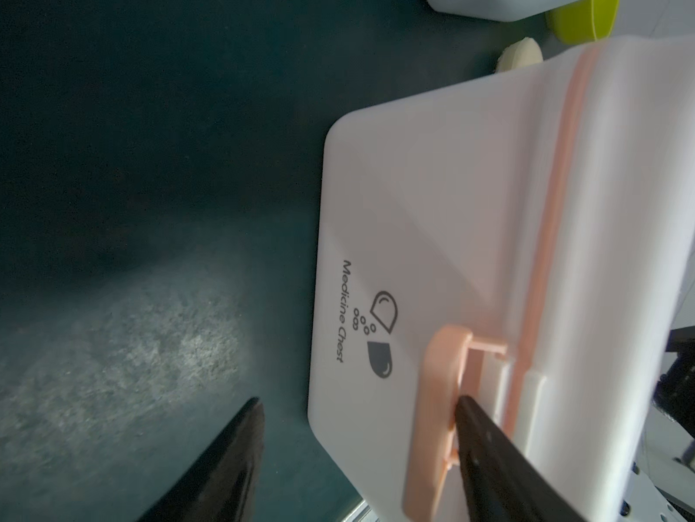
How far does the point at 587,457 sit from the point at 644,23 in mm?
622

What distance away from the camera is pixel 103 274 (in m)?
0.12

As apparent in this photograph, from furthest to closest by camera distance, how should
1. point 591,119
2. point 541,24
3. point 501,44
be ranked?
1. point 541,24
2. point 501,44
3. point 591,119

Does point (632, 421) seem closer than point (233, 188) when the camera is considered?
Yes

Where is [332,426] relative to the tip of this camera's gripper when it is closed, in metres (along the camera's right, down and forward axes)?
(-0.013, 0.045, 0.083)

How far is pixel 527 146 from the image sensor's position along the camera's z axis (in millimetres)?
90

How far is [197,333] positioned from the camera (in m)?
0.15

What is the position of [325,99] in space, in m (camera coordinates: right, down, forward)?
(-0.013, -0.087, 0.168)

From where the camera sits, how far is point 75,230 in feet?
0.37

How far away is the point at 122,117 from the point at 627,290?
182mm

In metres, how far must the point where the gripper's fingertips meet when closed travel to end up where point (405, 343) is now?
0.04

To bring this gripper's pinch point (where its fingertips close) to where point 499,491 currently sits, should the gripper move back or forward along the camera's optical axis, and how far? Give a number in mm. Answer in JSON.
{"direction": "back", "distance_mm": 29}

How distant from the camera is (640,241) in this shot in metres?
0.08

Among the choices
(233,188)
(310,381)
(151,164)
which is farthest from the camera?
(310,381)

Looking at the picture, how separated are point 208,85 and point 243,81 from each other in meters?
0.02

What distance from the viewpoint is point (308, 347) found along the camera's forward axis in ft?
0.64

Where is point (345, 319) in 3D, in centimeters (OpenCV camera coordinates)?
(-0.1, 3.0, 16.3)

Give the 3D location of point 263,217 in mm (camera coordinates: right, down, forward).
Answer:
(-45, -22, 158)

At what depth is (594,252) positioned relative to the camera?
0.274 ft

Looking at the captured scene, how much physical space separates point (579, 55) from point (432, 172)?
0.05 metres

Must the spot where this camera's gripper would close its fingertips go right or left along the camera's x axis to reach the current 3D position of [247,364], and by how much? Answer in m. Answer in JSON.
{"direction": "left", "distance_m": 0.061}

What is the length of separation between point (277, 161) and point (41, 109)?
3.40 inches

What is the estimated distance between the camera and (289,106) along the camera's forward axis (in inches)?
6.11

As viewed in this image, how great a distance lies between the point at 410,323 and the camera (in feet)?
0.42

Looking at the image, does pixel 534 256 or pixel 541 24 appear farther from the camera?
pixel 541 24

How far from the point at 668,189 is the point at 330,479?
26.0 cm

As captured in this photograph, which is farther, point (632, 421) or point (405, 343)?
point (405, 343)
